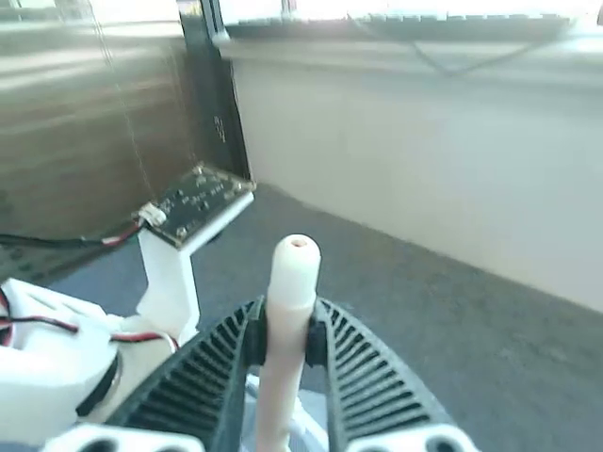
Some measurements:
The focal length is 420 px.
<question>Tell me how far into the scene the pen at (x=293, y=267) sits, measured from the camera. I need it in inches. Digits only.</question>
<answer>4.5</answer>
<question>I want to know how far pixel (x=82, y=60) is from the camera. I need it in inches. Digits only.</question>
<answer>25.1</answer>
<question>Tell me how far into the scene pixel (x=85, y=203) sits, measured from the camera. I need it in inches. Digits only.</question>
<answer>28.1</answer>
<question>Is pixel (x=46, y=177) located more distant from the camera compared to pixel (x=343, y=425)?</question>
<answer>yes</answer>
